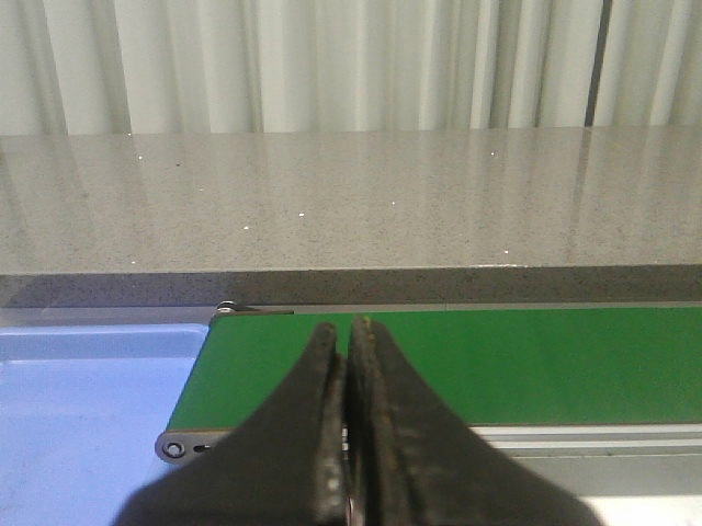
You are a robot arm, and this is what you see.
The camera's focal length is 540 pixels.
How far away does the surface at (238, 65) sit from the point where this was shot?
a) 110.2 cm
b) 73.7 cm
a
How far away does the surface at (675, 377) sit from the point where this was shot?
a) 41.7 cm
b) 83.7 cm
a
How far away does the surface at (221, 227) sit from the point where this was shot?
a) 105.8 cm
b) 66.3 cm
b
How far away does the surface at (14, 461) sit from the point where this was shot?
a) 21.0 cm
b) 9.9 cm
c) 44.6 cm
c
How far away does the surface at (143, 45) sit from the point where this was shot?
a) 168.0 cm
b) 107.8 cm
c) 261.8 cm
b
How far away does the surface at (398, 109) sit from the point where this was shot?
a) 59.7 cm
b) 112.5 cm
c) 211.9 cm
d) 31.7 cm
b
